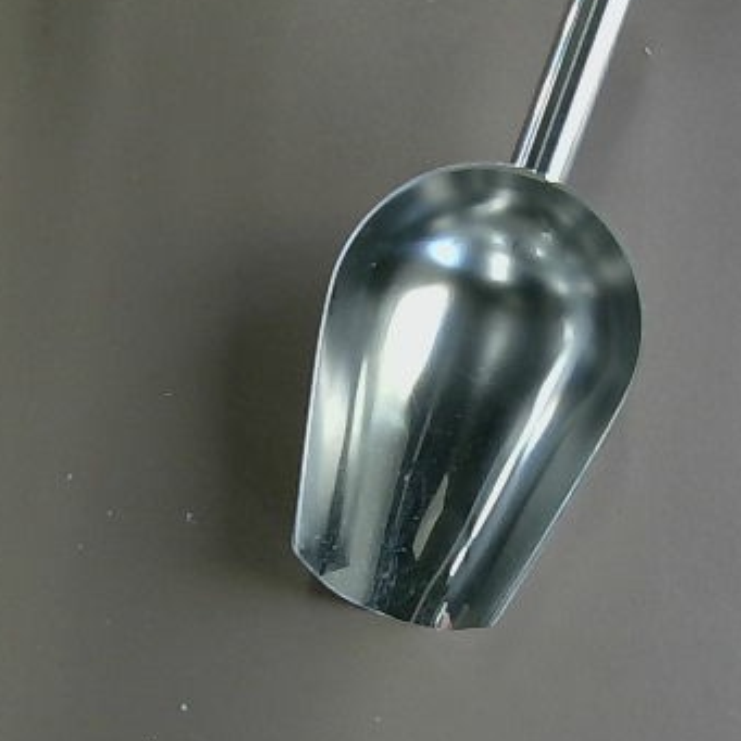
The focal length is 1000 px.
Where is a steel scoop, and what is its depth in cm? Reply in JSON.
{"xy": [479, 344], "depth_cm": 32.1}
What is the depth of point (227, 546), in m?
0.339
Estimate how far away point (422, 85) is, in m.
0.349
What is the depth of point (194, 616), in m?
0.338
